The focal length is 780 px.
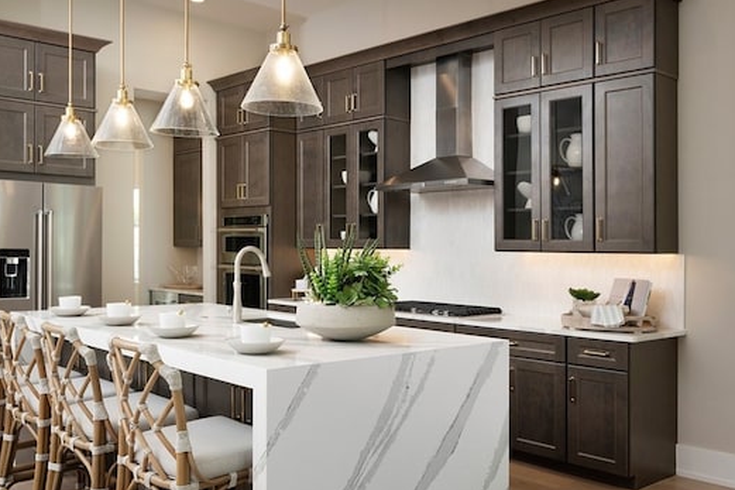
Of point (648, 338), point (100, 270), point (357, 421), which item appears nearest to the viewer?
point (357, 421)

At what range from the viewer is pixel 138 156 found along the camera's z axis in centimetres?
724

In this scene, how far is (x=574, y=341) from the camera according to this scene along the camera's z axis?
4331 millimetres

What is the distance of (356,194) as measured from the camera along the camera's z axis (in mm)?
5988

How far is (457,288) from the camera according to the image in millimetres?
5693

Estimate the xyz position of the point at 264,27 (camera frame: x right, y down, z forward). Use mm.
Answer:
(-988, -2081, 7478)

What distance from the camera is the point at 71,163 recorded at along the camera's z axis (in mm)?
5787

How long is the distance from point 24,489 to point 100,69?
12.3ft

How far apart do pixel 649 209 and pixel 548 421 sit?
1299 millimetres

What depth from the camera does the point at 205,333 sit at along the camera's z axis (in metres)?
3.29

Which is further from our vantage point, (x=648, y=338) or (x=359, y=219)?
(x=359, y=219)

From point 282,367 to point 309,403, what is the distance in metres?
0.16

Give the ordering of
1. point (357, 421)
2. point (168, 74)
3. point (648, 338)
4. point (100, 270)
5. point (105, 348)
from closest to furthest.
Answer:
1. point (357, 421)
2. point (105, 348)
3. point (648, 338)
4. point (100, 270)
5. point (168, 74)

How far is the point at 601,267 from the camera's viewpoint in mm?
4841

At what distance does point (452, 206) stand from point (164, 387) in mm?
2739

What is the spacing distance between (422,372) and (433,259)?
306 cm

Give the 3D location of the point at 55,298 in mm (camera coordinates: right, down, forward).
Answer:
(-2267, 390, 5587)

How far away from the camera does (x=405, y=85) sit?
597cm

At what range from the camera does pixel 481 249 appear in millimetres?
5535

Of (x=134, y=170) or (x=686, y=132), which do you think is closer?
(x=686, y=132)

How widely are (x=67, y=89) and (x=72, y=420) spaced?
3459 mm

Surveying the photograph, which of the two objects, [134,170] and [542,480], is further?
[134,170]

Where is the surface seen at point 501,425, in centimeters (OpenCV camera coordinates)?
(54, 73, 316)
